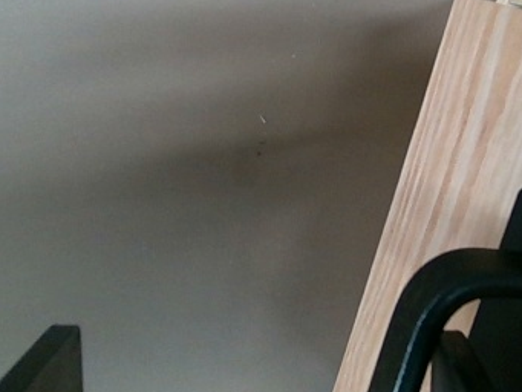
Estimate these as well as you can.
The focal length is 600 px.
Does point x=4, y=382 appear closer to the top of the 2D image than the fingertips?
no

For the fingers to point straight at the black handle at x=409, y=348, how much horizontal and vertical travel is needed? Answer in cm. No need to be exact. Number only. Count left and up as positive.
(-4, -1)

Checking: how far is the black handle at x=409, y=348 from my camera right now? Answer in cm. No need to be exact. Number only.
16

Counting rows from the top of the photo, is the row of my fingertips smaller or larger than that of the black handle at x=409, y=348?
smaller

